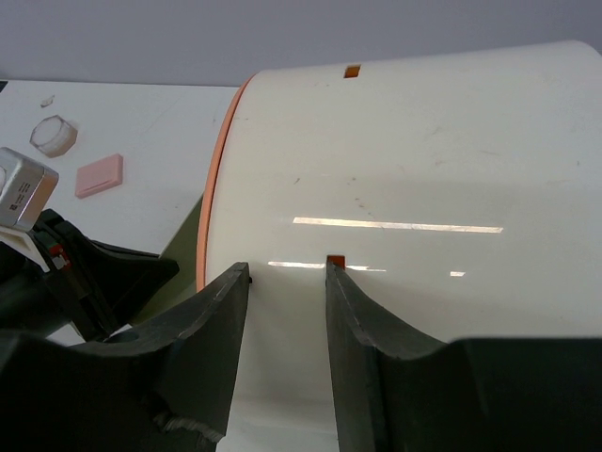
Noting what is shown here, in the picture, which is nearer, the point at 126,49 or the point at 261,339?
the point at 261,339

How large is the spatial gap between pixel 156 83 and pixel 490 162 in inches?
24.44

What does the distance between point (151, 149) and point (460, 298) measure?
20.91 inches

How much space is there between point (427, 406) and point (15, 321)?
29.3cm

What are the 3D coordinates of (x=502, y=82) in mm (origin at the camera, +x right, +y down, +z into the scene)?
(81, -60, 146)

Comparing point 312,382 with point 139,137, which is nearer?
point 312,382

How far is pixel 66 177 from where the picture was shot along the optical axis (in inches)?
22.86

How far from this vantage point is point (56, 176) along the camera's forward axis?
0.231 meters

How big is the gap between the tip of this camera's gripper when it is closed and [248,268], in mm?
15

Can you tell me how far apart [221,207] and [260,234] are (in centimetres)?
2.1

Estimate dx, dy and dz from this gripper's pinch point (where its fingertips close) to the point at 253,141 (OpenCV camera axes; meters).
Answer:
(-0.014, -0.055, 0.009)

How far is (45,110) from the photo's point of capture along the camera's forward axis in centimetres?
67.3

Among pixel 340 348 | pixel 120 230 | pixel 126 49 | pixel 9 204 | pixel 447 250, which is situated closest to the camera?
pixel 340 348

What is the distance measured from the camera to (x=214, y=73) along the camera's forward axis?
0.556 meters

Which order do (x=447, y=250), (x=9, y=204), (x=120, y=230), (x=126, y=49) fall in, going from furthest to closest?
(x=126, y=49) > (x=120, y=230) > (x=9, y=204) > (x=447, y=250)

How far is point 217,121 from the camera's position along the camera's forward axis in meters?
0.544

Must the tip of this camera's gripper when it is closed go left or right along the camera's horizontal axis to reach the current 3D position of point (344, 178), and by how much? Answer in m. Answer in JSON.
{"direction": "right", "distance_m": 0.023}

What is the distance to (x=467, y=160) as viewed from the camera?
0.450 ft

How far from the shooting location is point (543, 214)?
12.9 centimetres

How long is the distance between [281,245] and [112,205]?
46.8 cm

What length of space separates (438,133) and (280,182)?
65mm

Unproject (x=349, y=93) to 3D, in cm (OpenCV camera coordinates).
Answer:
(2.1, -6.0, 15.9)

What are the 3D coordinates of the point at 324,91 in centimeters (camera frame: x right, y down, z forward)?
(1.0, -6.2, 16.2)

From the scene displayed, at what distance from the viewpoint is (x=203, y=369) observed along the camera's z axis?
0.083m

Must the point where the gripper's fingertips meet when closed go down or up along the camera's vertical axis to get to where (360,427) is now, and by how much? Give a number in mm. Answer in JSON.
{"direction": "down", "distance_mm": 21}

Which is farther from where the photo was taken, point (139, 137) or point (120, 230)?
point (139, 137)

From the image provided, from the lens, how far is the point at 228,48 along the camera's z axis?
1.643ft
